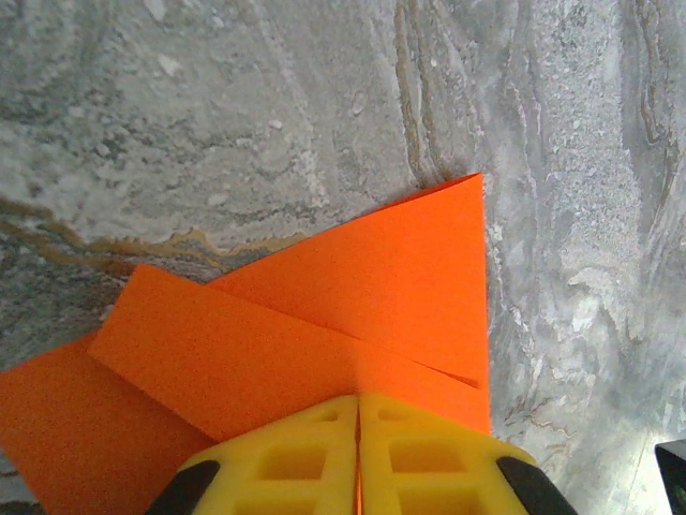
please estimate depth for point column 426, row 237 Approximately 0.094 meters.
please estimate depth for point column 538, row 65 Approximately 0.110 meters.
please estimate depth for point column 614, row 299 Approximately 0.187 meters.
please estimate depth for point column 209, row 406 Approximately 0.069 meters.
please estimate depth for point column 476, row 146 Approximately 0.101 meters.
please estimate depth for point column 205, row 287 Approximately 0.065 meters.
